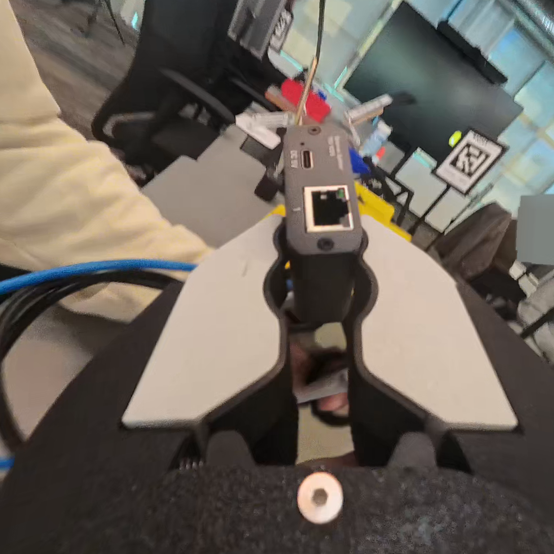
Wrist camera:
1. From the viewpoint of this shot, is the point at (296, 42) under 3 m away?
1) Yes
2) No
2
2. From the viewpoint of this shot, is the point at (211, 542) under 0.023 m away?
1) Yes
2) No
2
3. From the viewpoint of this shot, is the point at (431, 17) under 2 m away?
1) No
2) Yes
1
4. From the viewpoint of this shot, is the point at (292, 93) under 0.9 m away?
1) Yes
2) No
2
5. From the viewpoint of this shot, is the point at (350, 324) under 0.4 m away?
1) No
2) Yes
2
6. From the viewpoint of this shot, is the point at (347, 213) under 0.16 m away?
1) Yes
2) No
1
